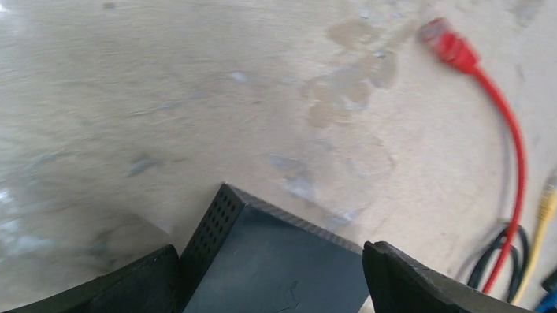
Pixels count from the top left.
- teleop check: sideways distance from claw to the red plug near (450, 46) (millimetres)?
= right by 93
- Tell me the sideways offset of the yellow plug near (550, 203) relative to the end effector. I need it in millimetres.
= right by 249
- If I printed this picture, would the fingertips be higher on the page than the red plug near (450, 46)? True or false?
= false
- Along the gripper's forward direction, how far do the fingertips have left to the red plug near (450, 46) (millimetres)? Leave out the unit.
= 100
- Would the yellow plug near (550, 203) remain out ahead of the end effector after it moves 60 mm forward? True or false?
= true
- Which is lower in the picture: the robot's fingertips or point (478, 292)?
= point (478, 292)
